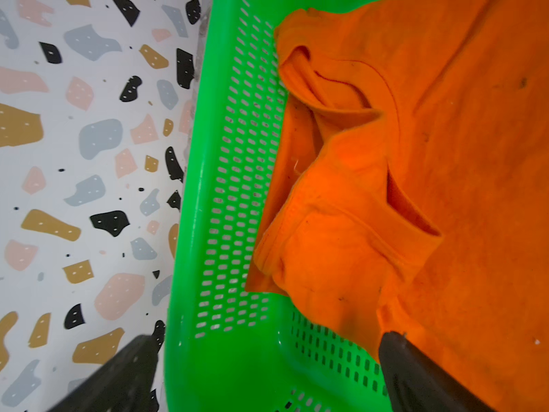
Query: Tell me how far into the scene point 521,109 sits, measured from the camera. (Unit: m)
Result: 0.12 m
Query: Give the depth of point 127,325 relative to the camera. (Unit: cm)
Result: 30 cm
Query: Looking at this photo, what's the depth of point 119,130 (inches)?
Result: 12 in
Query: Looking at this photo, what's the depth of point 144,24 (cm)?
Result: 34 cm
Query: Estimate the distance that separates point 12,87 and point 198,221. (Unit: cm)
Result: 25 cm
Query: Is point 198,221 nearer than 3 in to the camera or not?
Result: nope
